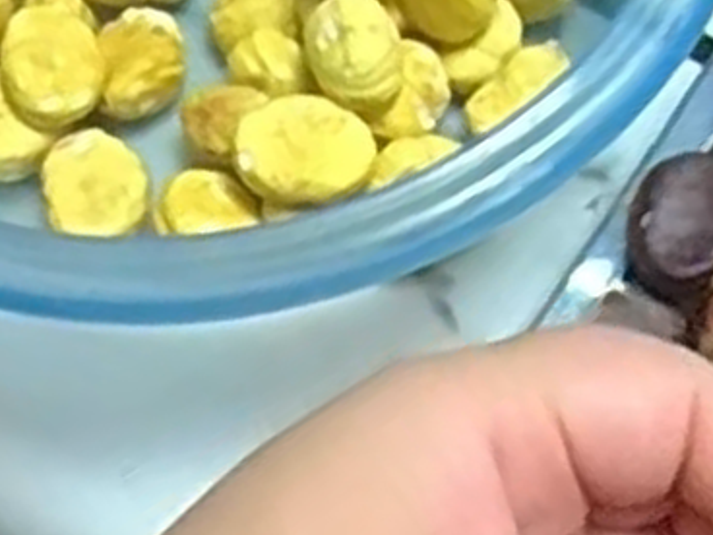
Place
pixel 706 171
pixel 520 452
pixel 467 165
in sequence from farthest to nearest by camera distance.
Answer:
pixel 706 171, pixel 467 165, pixel 520 452

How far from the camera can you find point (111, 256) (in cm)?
25.9

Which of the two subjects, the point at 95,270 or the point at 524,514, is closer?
the point at 524,514

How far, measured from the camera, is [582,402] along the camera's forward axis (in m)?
0.208

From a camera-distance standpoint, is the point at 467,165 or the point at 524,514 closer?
the point at 524,514

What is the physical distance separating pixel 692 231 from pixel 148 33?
0.447 ft

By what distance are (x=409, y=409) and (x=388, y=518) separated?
1.7 cm

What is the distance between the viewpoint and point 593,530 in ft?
0.772

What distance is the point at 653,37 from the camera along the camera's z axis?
26.1cm

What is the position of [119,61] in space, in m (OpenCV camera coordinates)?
(-0.054, -0.048, 0.343)

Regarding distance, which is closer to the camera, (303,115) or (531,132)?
(531,132)

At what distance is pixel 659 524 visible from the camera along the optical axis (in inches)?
9.29

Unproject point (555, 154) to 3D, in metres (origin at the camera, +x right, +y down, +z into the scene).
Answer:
(0.035, -0.020, 0.257)

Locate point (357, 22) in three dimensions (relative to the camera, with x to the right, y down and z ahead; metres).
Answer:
(0.000, -0.052, 0.313)

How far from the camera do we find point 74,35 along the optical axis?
1.124ft

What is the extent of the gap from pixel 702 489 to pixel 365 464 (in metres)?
0.051

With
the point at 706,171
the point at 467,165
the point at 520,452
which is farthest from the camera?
the point at 706,171

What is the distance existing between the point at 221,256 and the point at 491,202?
4.8 centimetres

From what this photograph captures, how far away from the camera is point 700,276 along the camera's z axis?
289 mm

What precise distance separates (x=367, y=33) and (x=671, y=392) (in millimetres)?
130

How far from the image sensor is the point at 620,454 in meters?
0.210

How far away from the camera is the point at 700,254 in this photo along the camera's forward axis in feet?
0.948

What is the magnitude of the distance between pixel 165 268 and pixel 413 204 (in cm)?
4.5
